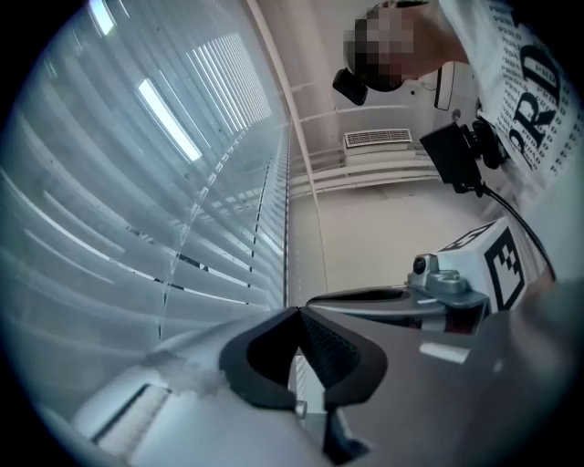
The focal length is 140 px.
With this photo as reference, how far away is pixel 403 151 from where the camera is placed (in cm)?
127.1

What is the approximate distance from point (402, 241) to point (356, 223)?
0.620 meters

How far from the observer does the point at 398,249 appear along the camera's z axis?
1389mm

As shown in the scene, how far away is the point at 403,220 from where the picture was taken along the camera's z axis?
59.28 inches

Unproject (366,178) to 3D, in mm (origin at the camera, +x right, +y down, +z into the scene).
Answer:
(845, -656, 1451)

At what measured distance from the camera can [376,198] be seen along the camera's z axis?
1747mm

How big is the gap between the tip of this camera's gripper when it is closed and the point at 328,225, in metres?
1.711

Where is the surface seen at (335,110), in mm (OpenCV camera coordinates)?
(474, -1433, 1248)

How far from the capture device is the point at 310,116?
1.323 m

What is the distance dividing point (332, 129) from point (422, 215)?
1.624 meters

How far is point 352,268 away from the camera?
1.446m

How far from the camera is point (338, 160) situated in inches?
63.62

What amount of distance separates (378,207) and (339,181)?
68.6 cm

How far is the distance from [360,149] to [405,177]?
725 mm

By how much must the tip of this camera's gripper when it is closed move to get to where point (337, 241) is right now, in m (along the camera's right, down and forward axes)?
(0.512, 0.036, 1.527)

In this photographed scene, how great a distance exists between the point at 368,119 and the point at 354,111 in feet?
0.680

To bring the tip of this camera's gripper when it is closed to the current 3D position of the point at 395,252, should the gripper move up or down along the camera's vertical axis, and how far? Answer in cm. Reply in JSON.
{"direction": "down", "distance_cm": 15.9}

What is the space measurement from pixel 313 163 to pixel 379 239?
124.7cm

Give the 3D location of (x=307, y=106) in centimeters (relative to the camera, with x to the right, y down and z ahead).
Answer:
(14.3, -146.0, 123.4)

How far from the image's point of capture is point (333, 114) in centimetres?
128.4

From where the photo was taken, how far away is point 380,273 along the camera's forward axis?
4.407 feet
